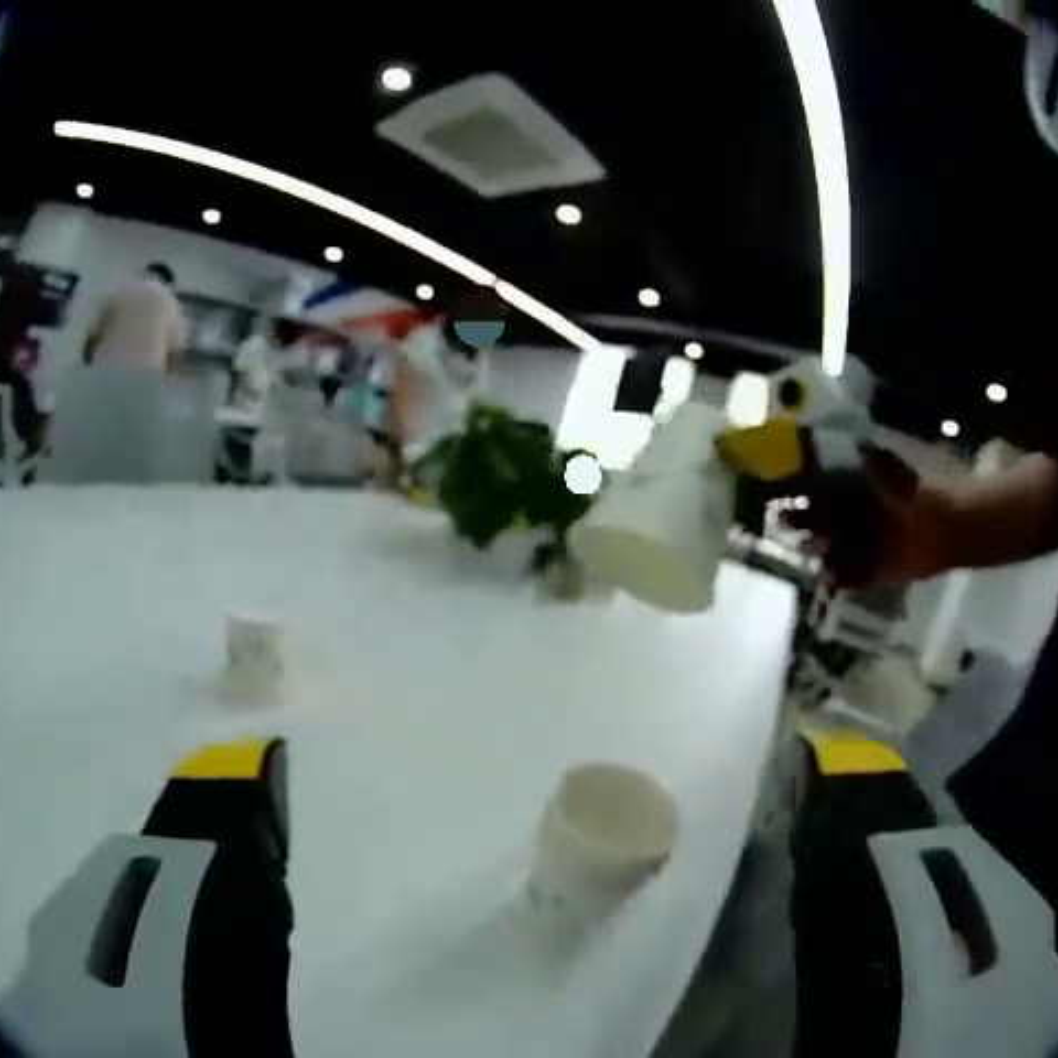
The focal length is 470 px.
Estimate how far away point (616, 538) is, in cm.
19.0
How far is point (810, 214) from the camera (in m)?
1.935
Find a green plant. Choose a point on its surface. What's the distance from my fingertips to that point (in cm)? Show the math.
Where the fingertips would meet: at (517, 723), depth ~ 12.4 cm
Green plant: at (494, 468), depth ~ 76.9 cm
Ahead = object depth - fingertip depth = 76.9 - 12.4 = 64.5 cm
Right of the fingertips ~ -5.0 cm
Down from the fingertips ~ -17.2 cm
Distance = sqrt(ahead**2 + right**2 + down**2) = sqrt(64.5**2 + (-5.0)**2 + (-17.2)**2) = 66.9 cm
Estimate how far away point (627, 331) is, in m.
5.009
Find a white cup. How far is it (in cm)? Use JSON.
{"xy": [607, 827], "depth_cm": 19.6}
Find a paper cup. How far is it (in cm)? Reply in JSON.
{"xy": [651, 538], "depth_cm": 17.7}
